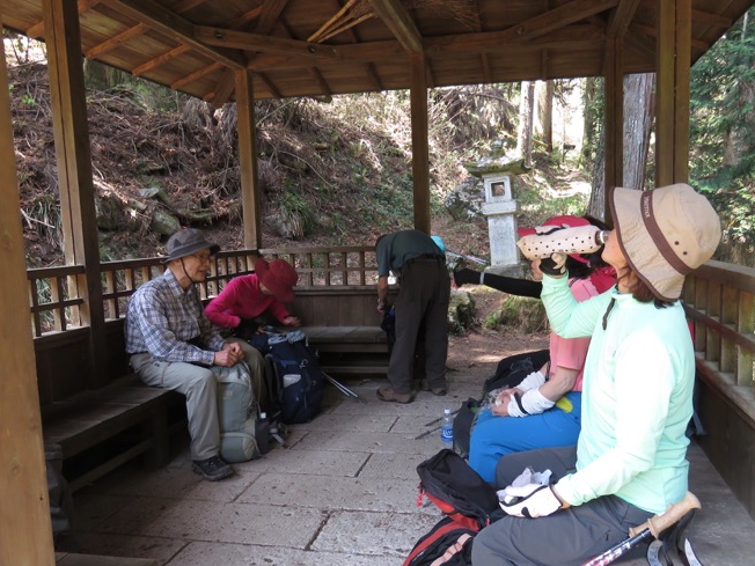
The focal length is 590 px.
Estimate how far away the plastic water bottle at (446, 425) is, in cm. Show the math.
Opposite edges: (446, 407), (446, 447)
Real size ≈ 24.4 cm
Size in pixels = 447 − 407 = 40 px
Depth = focal length × real size / size in pixels = 590 × 24.4 / 40 = 359.9 cm
